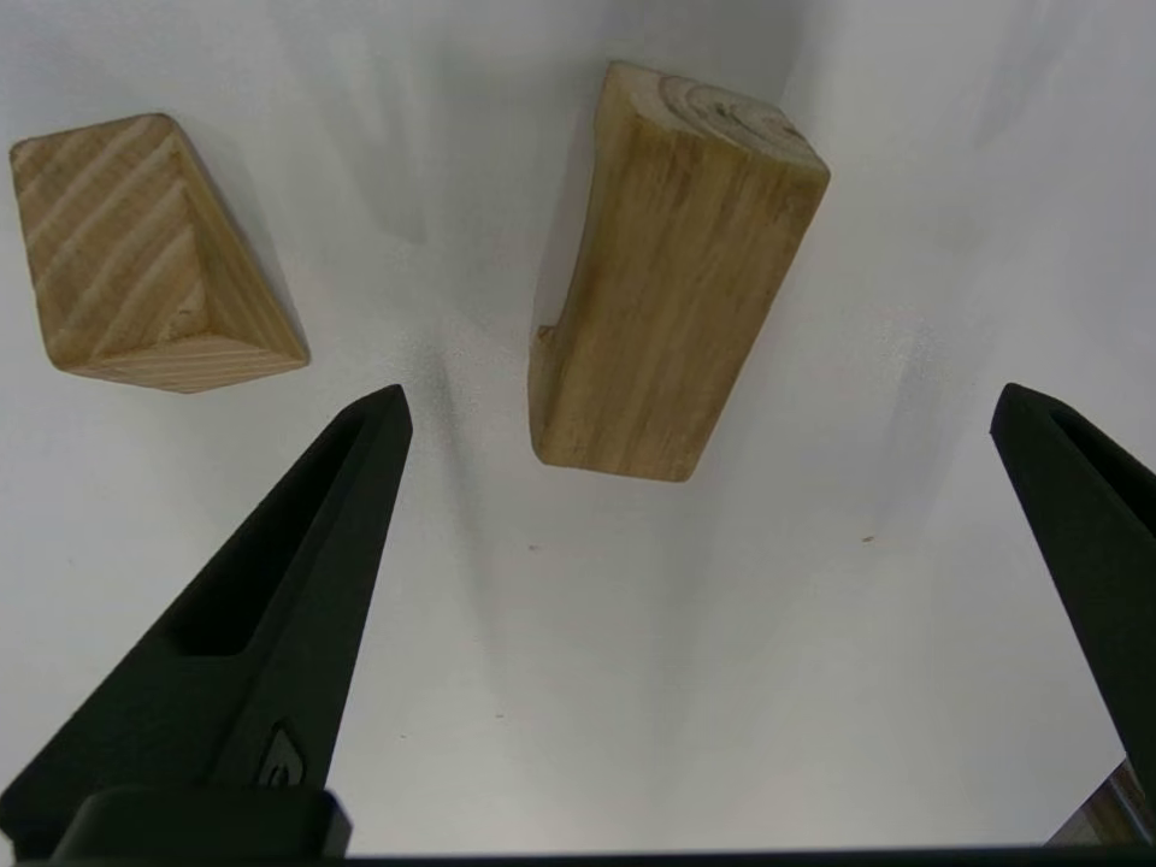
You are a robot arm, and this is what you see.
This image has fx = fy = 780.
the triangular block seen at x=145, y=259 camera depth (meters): 0.116
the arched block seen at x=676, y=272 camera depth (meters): 0.114
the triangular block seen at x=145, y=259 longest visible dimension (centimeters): 4.7
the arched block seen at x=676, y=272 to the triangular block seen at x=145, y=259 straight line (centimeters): 8.0
